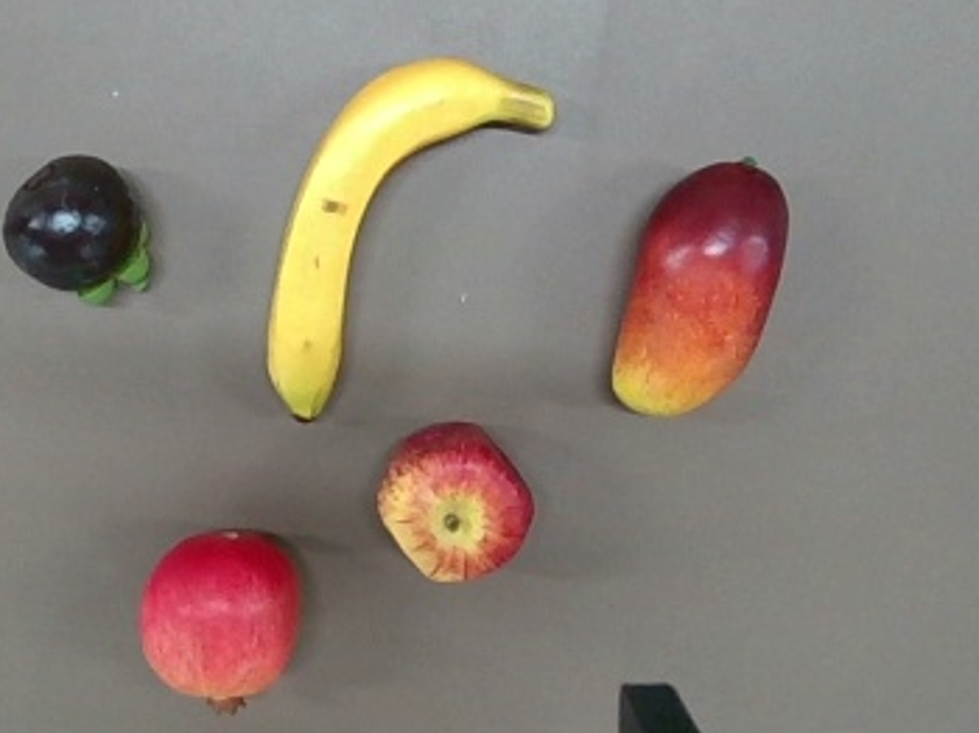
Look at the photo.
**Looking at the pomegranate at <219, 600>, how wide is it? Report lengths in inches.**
2.8

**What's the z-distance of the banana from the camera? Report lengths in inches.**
18.8

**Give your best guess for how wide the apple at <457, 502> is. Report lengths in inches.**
2.4

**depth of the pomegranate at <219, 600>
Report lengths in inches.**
19.3

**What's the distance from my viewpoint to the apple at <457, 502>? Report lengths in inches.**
19.0

